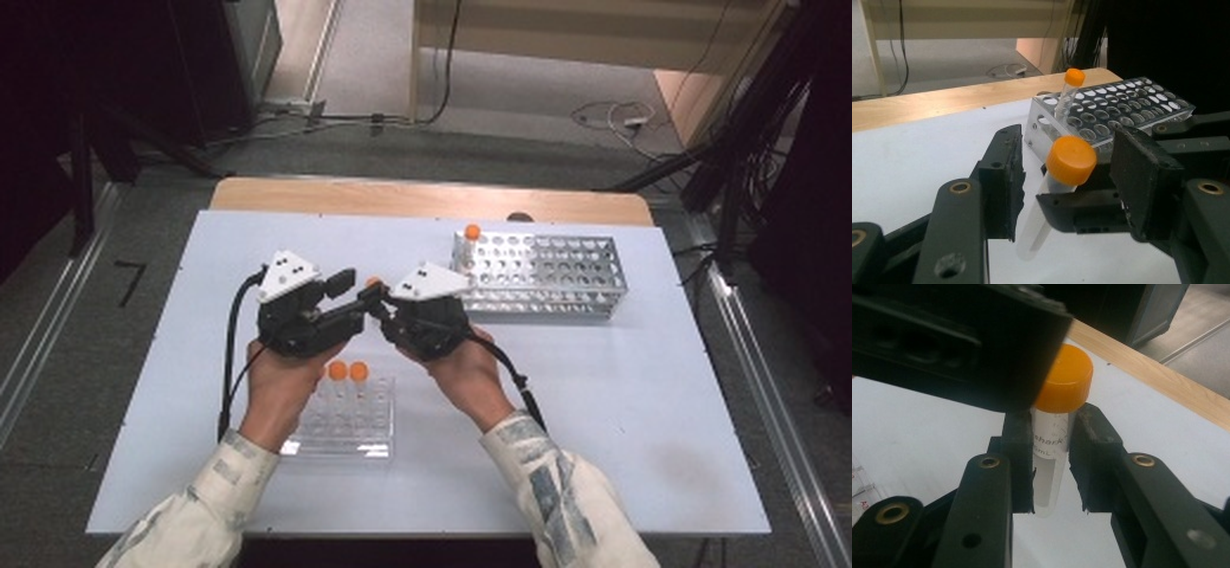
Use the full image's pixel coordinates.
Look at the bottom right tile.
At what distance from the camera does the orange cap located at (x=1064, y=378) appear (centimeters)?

~7.1 cm

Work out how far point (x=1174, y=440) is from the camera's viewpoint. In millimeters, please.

~291 mm

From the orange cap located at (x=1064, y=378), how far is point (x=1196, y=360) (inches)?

~80.2 in

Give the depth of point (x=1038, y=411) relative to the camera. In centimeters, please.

~8.0 cm

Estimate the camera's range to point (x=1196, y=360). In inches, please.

~69.5 in

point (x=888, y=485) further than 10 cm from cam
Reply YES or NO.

YES

